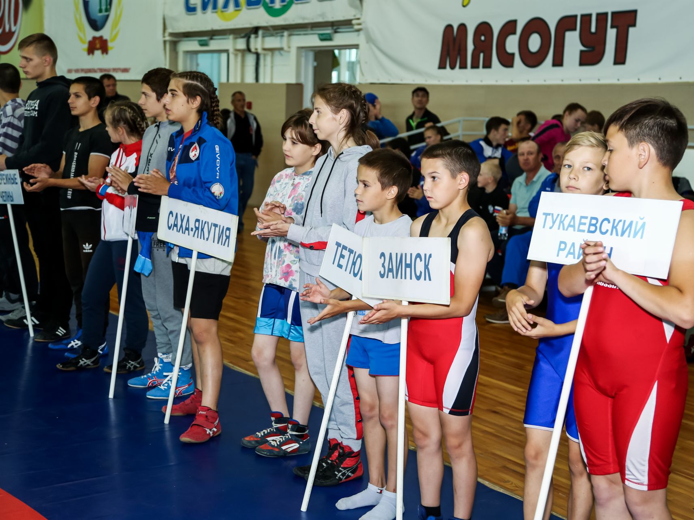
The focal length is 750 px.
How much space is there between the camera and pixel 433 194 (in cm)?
226

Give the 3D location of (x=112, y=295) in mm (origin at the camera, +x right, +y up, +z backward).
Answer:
(-1855, -284, -5942)

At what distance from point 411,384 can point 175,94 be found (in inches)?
66.5

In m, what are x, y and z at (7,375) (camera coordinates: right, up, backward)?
(-1.76, -0.60, -3.92)

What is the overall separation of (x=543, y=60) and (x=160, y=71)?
480 centimetres

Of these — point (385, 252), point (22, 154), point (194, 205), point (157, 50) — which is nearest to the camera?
point (385, 252)

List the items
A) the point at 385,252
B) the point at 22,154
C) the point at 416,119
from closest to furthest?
1. the point at 385,252
2. the point at 22,154
3. the point at 416,119

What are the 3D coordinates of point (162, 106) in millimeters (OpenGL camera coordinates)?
(-867, 723, -3538)

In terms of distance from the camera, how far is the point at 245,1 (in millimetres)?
10974

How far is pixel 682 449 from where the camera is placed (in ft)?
10.7

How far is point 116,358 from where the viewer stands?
3.68 m

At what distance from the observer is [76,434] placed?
3.17 metres

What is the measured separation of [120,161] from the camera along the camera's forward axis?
12.5 ft

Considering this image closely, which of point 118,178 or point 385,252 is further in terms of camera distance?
point 118,178

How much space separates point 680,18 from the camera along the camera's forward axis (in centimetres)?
611

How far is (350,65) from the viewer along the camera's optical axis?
1083 cm

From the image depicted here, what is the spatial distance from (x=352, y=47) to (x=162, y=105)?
7.23m

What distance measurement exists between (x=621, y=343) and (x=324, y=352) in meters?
1.27

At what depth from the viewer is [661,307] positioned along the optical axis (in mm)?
1610

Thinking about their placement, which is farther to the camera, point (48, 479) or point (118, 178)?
point (118, 178)

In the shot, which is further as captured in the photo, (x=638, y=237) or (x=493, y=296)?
(x=493, y=296)

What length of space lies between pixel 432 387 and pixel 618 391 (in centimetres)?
66

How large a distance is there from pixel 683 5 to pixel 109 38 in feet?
32.3
